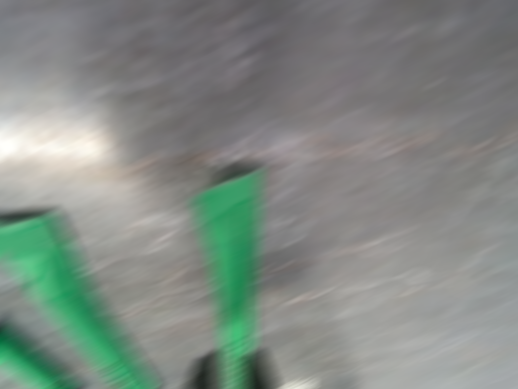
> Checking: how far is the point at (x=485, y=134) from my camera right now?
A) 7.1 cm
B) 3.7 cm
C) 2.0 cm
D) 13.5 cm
A)
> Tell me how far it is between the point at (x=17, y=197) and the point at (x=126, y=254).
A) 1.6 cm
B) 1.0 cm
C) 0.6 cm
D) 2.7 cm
D)
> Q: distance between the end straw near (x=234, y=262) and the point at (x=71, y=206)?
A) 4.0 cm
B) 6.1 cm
A)
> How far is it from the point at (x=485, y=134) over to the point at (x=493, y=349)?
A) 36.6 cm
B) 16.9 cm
B)
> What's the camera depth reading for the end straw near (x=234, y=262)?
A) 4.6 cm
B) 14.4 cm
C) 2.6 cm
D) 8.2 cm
D)
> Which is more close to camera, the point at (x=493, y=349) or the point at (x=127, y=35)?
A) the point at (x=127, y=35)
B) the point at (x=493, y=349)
A)
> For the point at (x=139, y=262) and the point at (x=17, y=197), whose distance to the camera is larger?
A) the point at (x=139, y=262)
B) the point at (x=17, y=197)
A)
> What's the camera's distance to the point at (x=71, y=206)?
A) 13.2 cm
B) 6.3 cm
B)
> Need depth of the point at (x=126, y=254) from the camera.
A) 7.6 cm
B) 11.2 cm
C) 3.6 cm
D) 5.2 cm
A)
